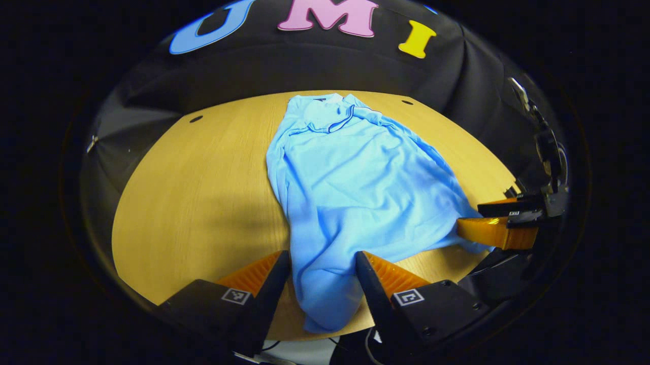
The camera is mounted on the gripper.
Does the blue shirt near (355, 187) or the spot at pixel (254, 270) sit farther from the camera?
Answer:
The blue shirt near (355, 187).
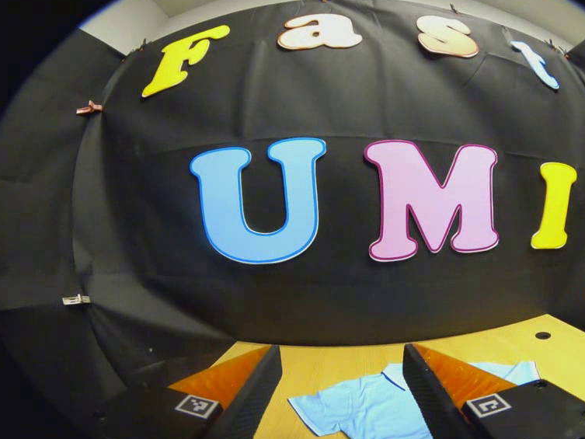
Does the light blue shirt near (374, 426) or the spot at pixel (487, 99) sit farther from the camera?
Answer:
The spot at pixel (487, 99).
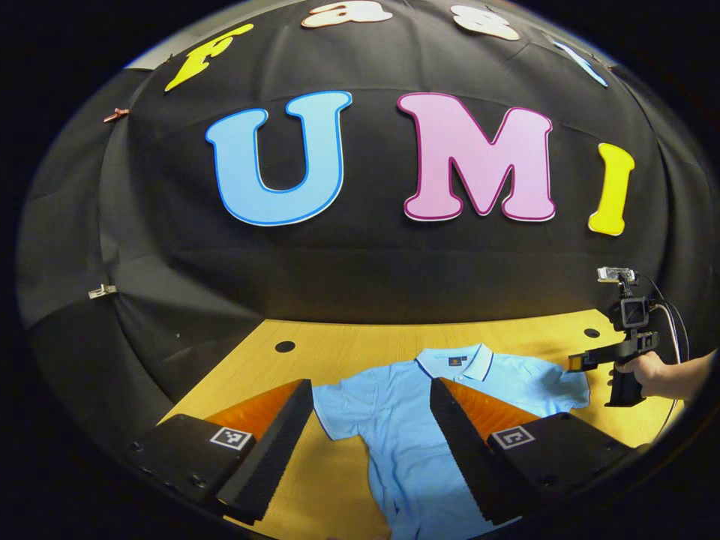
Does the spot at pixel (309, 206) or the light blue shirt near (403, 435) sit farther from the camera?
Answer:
The spot at pixel (309, 206).
